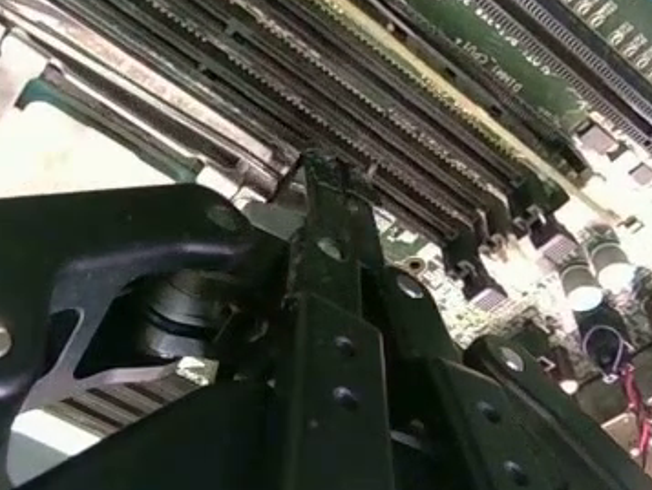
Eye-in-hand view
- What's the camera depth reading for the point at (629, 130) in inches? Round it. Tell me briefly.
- Around 6 inches.
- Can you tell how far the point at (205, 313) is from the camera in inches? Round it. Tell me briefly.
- Roughly 4 inches.
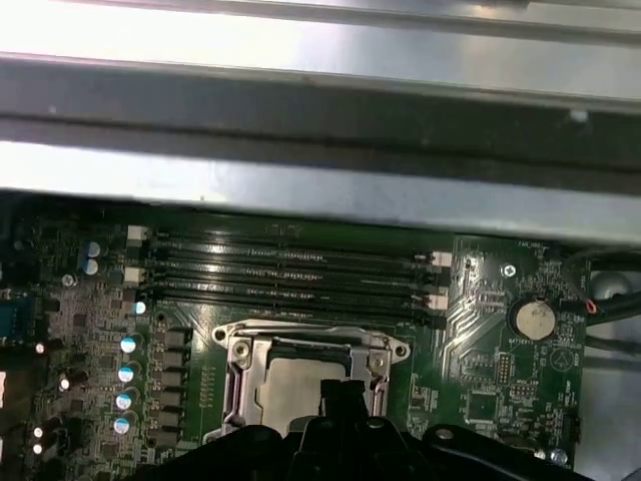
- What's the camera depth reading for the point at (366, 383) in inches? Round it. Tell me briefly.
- Around 8 inches.
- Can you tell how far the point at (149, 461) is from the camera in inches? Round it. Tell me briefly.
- Roughly 8 inches.
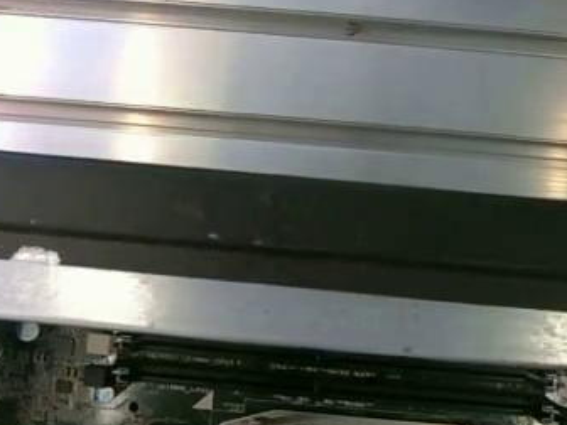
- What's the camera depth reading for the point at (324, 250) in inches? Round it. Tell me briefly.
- Around 3 inches.
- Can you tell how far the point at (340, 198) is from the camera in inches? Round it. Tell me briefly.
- Roughly 3 inches.
